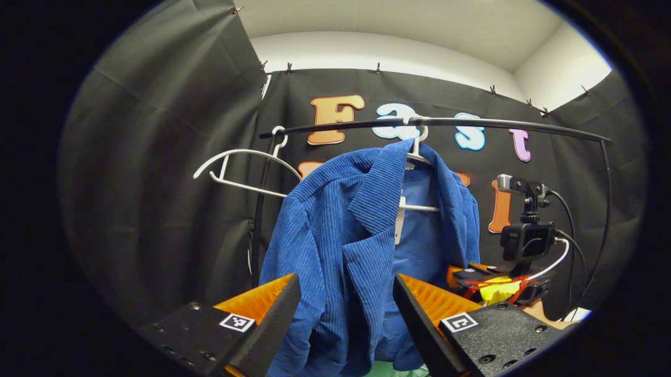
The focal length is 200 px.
At what distance from the camera does the spot at pixel column 336, row 297 appear? Use a full sentence.
Answer: The z-distance from the camera to the spot at pixel column 336, row 297 is 19.6 centimeters.
Out of the spot at pixel column 343, row 195 and the spot at pixel column 311, row 82, which one is the farther away? Use a full sentence.
Answer: Of the spot at pixel column 343, row 195 and the spot at pixel column 311, row 82, the one farther from the camera is the spot at pixel column 311, row 82.
How far from the spot at pixel column 343, row 195 is the spot at pixel column 311, row 82? Use a full sentence.
Answer: The actual distance between the spot at pixel column 311, row 82 and the spot at pixel column 343, row 195 is close to 93.0 centimeters.
distance from camera to the spot at pixel column 470, row 223? Use a full sentence.
Answer: The distance from the camera to the spot at pixel column 470, row 223 is 31.8 centimeters.
How much more distant than the spot at pixel column 182, row 207 is the spot at pixel column 333, row 40? Use a full sentence.
Answer: With the spot at pixel column 182, row 207 set to zero depth, the spot at pixel column 333, row 40 sits at 95.4 centimeters.
How far away does the spot at pixel column 362, row 119 sit from the point where this was shot? Use a full sentence.
Answer: The spot at pixel column 362, row 119 has a depth from the camera of 84.3 centimeters.
